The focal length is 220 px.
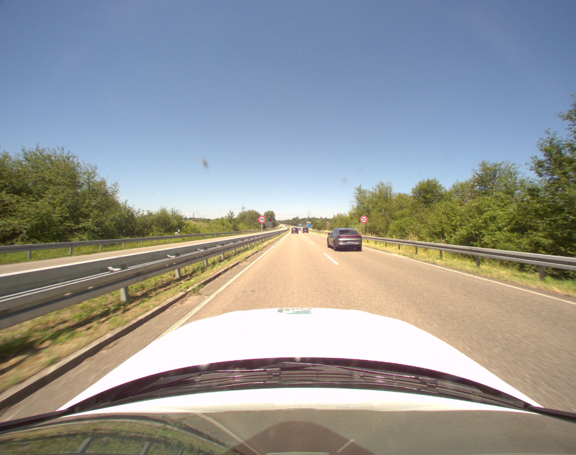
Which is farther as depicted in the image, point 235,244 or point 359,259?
point 235,244

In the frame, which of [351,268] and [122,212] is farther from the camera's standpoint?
[122,212]

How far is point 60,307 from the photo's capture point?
9.28 ft

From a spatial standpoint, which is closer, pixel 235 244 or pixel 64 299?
pixel 64 299

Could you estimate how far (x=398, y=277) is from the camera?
6.35 metres

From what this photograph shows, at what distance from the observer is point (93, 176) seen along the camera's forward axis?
19.3m

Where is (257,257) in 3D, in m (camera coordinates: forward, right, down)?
(11.43, -1.84, 1.65)

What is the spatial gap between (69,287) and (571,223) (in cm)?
1320

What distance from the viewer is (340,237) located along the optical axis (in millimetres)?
13099

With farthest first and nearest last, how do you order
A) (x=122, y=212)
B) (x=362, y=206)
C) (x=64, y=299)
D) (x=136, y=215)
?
(x=362, y=206), (x=136, y=215), (x=122, y=212), (x=64, y=299)

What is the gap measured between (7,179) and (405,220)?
3167 cm

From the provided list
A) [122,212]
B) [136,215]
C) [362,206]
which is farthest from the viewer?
[362,206]

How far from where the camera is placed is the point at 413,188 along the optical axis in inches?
776

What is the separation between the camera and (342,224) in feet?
159

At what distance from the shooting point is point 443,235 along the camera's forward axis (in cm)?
1461

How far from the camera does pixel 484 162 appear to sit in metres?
13.6

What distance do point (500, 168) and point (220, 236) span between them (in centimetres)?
3592

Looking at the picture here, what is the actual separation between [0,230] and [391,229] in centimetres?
3106

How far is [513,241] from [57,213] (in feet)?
93.0

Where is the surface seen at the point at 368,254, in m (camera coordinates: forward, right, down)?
(11.90, 4.22, 1.54)

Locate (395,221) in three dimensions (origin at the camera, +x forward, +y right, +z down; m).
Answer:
(21.09, 10.15, -0.48)

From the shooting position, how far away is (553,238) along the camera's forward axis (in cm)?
793

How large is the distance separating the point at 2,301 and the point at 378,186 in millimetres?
31547
